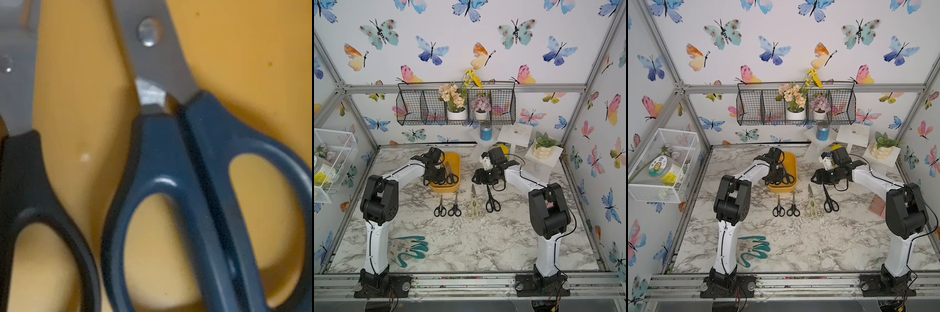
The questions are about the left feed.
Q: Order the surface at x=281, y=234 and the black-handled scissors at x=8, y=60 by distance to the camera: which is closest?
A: the black-handled scissors at x=8, y=60
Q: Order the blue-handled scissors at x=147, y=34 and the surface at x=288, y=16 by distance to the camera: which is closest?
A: the blue-handled scissors at x=147, y=34
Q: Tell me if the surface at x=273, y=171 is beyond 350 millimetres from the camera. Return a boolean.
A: false
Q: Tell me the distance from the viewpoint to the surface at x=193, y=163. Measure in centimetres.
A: about 13.1 centimetres
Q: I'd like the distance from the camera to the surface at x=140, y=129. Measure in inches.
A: about 4.9 inches
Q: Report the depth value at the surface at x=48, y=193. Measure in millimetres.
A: about 111 millimetres
